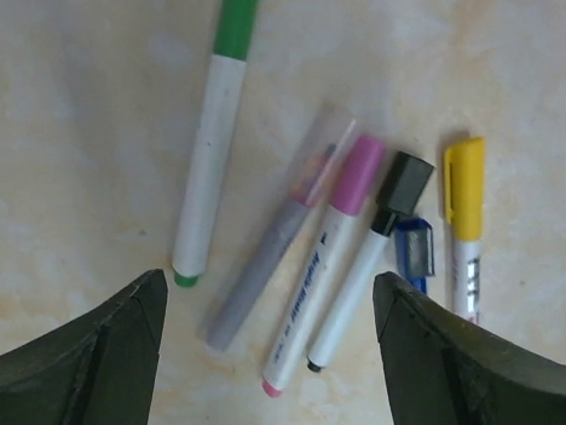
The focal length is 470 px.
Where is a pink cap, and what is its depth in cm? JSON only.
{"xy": [358, 170], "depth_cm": 18.1}
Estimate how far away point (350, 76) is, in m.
0.180
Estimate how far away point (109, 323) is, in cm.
10.1
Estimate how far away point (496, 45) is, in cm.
17.8
